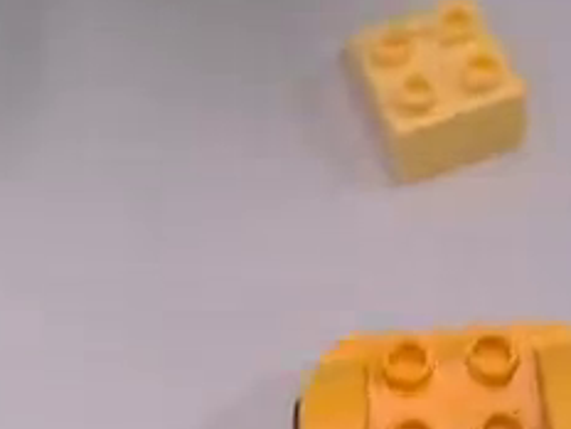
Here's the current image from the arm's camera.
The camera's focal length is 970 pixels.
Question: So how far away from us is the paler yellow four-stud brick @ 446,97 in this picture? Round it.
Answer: The camera is 22 cm from the paler yellow four-stud brick @ 446,97.

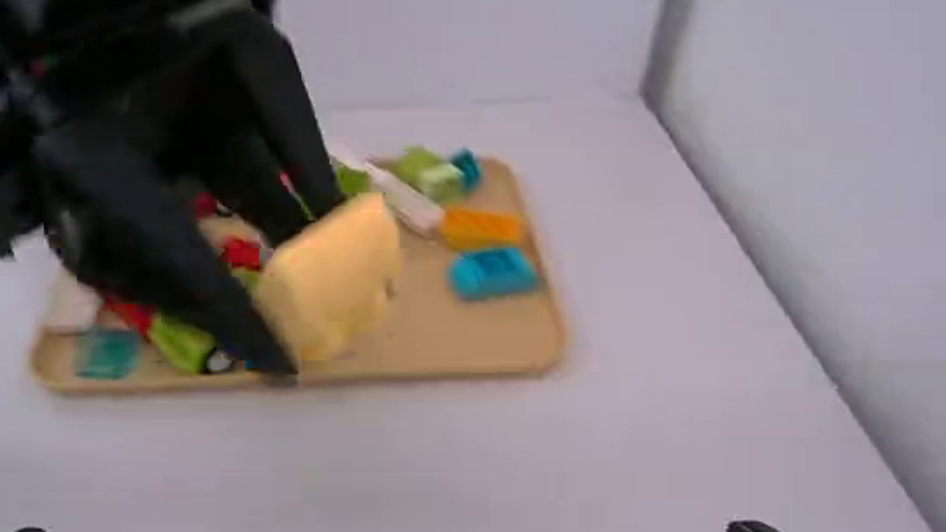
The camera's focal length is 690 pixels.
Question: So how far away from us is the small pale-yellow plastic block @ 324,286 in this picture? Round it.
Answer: The camera is 16 cm from the small pale-yellow plastic block @ 324,286.

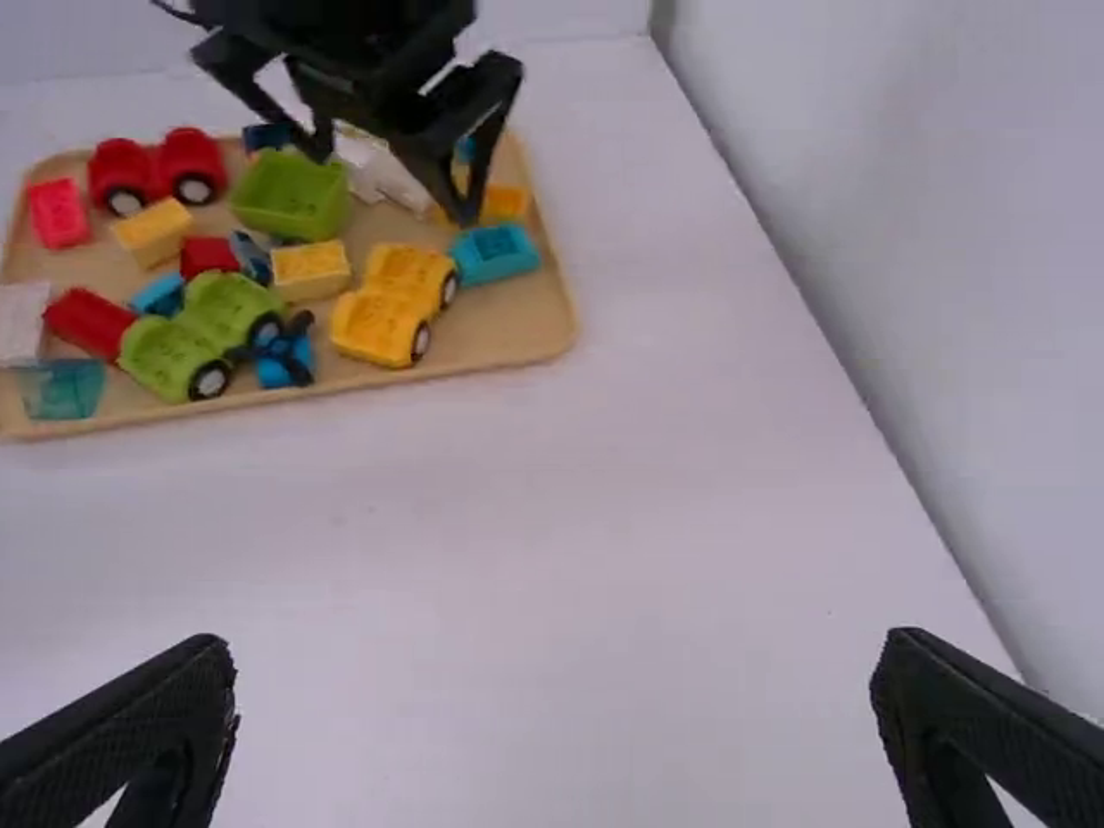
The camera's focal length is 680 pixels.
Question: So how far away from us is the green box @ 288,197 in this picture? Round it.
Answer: The camera is 49 cm from the green box @ 288,197.

